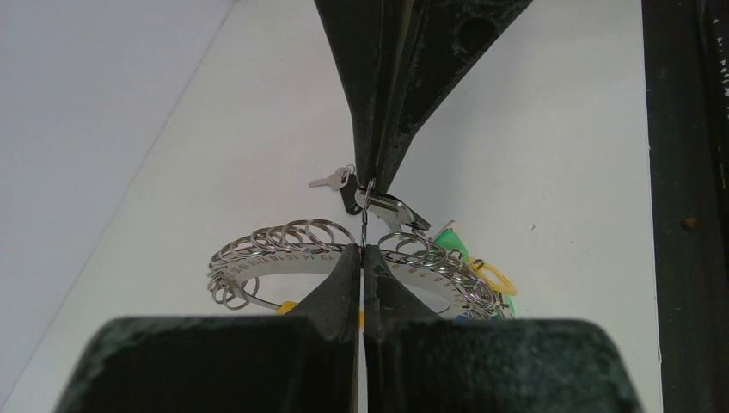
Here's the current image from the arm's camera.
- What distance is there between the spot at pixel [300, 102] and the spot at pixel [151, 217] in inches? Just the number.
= 10.7
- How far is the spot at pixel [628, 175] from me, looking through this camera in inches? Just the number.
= 9.7
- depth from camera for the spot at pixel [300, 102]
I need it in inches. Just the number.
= 18.8
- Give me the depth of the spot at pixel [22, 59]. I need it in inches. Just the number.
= 19.5
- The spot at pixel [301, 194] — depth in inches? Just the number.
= 15.6
